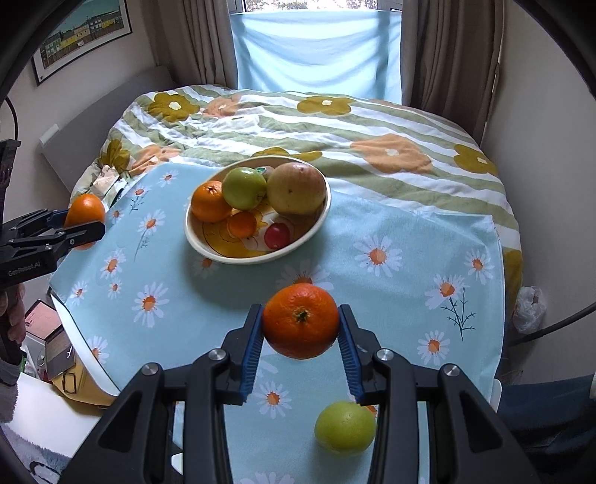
Checking: how far is the surface at (x=367, y=89) from my camera right now? Measure in mm.
=> 1124
Need the closer of the surface at (x=332, y=111) and the surface at (x=173, y=171) to the camera.
=> surface at (x=173, y=171)
How far from the camera would you say the surface at (x=476, y=290) is? Measure in mm.
=> 224
If I'm looking through this camera, how far away is the surface at (x=409, y=335)? Measure in mm.
=> 209
Between the surface at (x=225, y=70) and the surface at (x=402, y=153), which is nearer the lens?
=> surface at (x=402, y=153)
